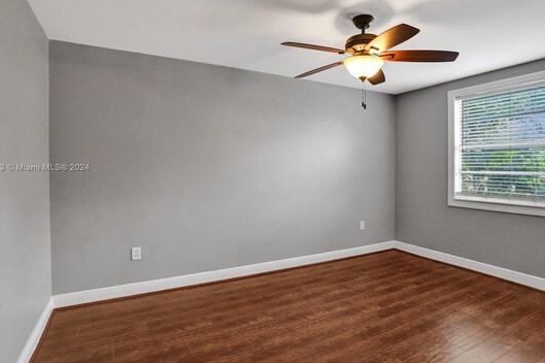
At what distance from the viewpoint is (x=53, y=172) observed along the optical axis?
9.36 ft

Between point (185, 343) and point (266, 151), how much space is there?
7.25ft

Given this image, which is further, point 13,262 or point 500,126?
point 500,126

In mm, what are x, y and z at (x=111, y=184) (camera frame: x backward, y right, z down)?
(-3073, -1533, 19)

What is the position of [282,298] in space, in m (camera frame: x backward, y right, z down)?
(-3.10, 0.11, 1.14)

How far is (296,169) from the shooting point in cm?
403

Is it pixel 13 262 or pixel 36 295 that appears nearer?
pixel 13 262

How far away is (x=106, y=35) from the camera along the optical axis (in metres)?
2.70

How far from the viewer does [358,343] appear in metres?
2.27

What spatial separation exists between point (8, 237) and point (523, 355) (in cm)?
329

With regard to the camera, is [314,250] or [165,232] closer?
[165,232]

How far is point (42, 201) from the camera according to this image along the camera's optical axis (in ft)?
8.57

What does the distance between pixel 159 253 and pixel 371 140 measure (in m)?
3.26

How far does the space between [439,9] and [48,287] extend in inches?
151

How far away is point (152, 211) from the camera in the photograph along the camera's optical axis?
3252mm

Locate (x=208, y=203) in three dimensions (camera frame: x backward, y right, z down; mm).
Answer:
(-3520, -703, 240)

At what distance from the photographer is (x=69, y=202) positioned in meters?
2.92

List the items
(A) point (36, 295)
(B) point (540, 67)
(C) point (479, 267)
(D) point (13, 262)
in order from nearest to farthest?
(D) point (13, 262), (A) point (36, 295), (B) point (540, 67), (C) point (479, 267)

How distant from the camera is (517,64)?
3.26m

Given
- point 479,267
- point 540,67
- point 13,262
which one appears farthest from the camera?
point 479,267

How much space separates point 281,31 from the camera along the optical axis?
2.55 m

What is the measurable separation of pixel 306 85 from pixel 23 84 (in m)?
2.92

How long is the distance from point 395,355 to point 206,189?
235 cm
